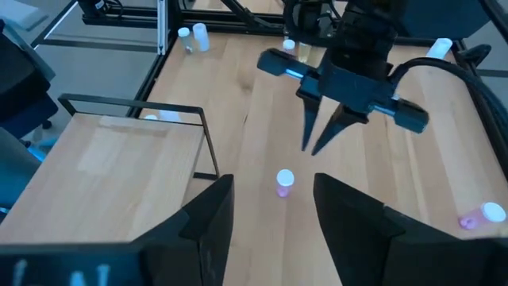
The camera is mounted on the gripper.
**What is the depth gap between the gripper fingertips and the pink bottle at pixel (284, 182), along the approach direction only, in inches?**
10.0 inches

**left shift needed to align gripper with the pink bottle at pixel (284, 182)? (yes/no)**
no

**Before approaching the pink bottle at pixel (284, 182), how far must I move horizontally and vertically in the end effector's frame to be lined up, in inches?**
1.5 inches to the right, then 5.7 inches down

